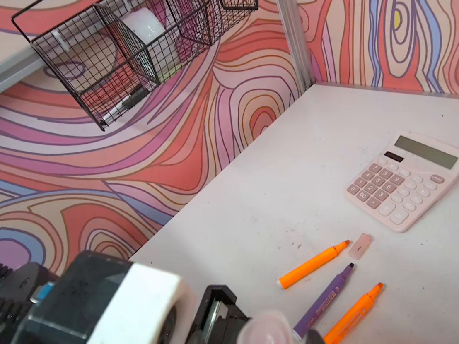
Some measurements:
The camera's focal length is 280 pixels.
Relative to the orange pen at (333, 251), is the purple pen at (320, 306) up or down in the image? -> Down
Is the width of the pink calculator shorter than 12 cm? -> No
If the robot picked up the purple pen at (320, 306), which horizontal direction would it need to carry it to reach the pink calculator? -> Right
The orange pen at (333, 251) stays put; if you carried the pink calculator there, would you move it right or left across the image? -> Left
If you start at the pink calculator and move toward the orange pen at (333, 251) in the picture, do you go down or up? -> Down
